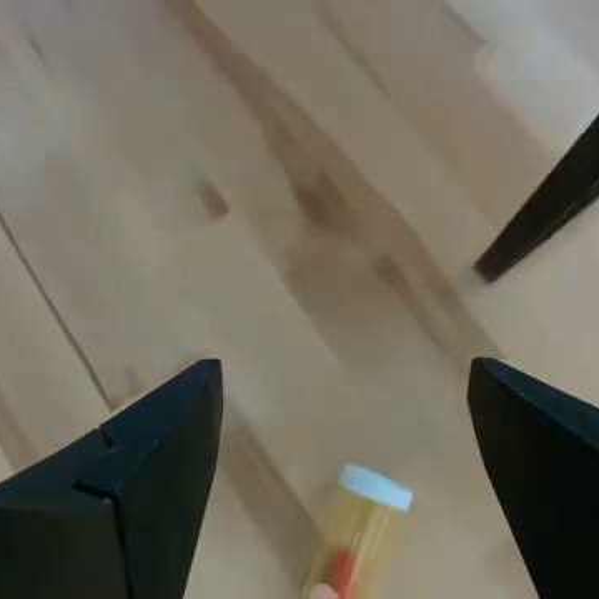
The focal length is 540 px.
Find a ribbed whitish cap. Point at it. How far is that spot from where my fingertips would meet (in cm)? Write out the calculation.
Where the fingertips would meet: at (359, 385), depth ~ 10.9 cm
Ribbed whitish cap: at (371, 485), depth ~ 20.4 cm
Forward = object depth - fingertip depth = 20.4 - 10.9 = 9.5 cm
Right of the fingertips ~ 1.4 cm
Down from the fingertips ~ 5.4 cm
Straight-line distance = sqrt(forward**2 + right**2 + down**2) = sqrt(9.5**2 + 1.4**2 + 5.4**2) = 11.0 cm
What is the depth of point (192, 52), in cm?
25.6
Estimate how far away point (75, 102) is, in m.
0.251
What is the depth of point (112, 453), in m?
0.066
